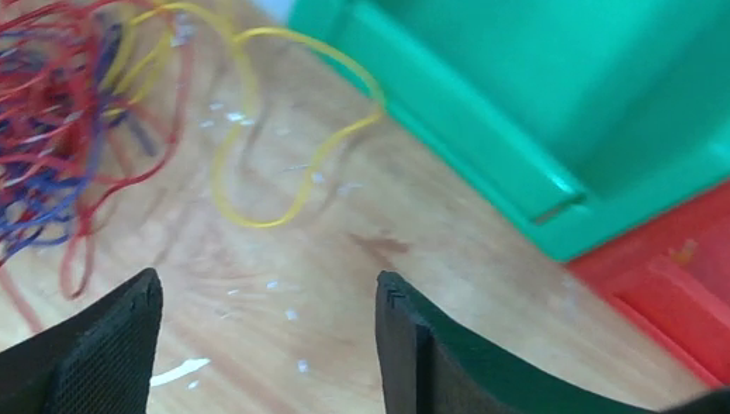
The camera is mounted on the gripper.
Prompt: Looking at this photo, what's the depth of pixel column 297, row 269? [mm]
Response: 236 mm

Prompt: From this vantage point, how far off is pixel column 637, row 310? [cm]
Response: 20.0 cm

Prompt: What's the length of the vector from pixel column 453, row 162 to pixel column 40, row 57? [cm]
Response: 14.8 cm

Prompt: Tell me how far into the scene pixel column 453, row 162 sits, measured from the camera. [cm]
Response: 20.2 cm

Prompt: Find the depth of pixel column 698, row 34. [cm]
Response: 22.9 cm

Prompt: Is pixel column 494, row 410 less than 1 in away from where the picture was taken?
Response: no

